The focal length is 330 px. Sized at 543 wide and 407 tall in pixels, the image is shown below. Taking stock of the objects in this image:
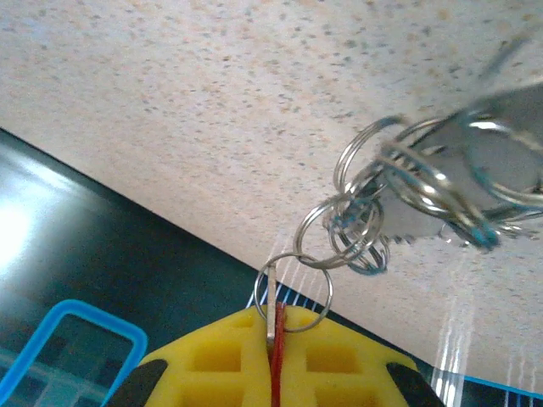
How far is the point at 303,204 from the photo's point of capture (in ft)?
0.81

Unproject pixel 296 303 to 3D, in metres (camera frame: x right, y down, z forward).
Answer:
(0.042, 0.169, 0.557)

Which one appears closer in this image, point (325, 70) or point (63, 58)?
point (325, 70)

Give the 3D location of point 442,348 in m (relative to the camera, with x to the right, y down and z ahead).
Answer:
(0.240, 0.205, 0.458)

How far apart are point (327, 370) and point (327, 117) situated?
0.383ft

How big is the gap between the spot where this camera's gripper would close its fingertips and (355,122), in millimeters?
100

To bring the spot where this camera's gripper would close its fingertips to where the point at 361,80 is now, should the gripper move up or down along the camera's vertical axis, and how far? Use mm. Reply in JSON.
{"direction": "up", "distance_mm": 83}

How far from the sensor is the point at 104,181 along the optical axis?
1.390ft

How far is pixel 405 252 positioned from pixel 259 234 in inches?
6.07

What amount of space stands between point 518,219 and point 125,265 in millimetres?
451

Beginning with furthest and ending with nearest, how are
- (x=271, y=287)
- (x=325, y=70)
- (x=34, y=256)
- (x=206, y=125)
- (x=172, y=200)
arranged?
(x=34, y=256) → (x=172, y=200) → (x=206, y=125) → (x=325, y=70) → (x=271, y=287)

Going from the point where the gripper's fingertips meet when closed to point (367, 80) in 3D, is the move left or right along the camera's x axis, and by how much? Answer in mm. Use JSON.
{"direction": "right", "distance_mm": 37}

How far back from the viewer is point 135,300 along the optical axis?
45.7 centimetres

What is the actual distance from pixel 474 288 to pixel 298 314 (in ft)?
0.75

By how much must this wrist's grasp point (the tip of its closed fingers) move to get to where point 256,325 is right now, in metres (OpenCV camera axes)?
(-0.005, -0.005, -0.015)

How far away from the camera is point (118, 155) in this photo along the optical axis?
12.57 inches

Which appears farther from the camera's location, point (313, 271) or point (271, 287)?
point (313, 271)

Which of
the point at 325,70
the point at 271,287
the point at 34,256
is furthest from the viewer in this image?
the point at 34,256

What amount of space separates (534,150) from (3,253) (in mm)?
524

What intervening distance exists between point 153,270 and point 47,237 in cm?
14.2

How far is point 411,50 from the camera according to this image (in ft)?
0.37

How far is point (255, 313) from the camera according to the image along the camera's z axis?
85mm

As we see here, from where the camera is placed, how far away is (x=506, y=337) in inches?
12.47

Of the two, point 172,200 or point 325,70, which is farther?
point 172,200

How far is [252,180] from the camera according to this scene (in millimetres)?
246

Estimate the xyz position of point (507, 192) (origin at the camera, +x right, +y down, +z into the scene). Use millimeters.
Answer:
(96, -4, 132)

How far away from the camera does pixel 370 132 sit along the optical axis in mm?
150
